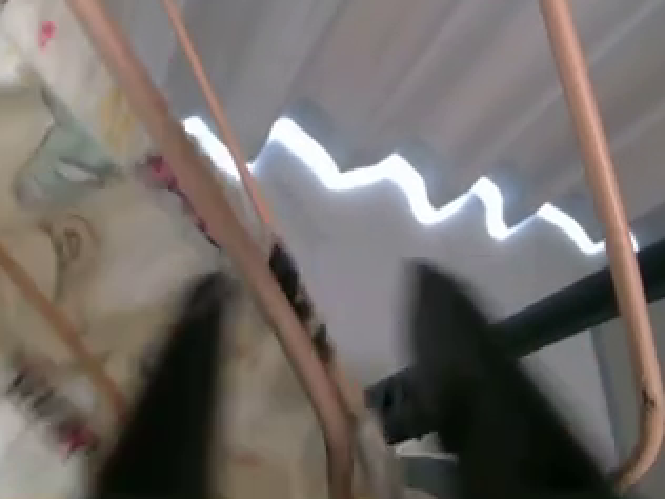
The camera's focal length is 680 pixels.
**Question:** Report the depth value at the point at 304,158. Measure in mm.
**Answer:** Roughly 1323 millimeters from the viewpoint.

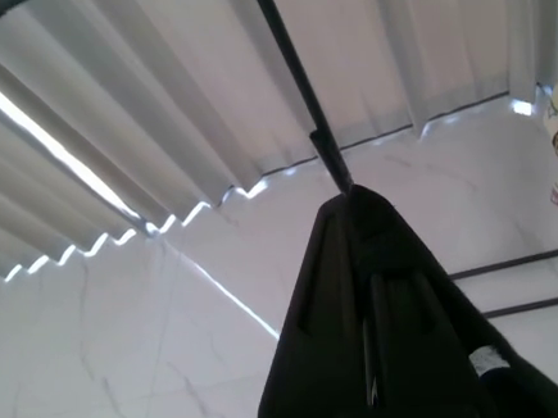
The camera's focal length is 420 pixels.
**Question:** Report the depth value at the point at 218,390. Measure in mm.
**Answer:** Roughly 1328 millimeters from the viewpoint.

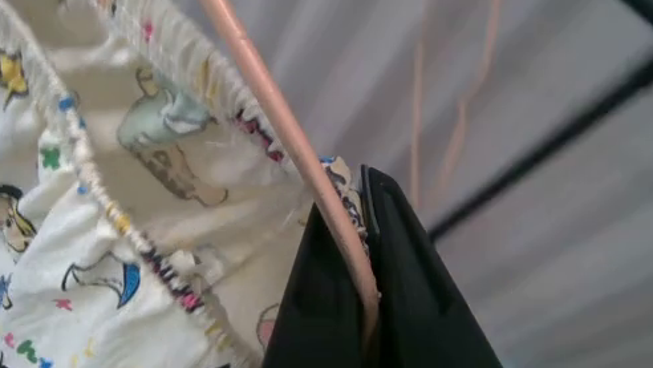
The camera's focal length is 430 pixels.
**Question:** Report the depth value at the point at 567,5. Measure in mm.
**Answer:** Roughly 898 millimeters from the viewpoint.

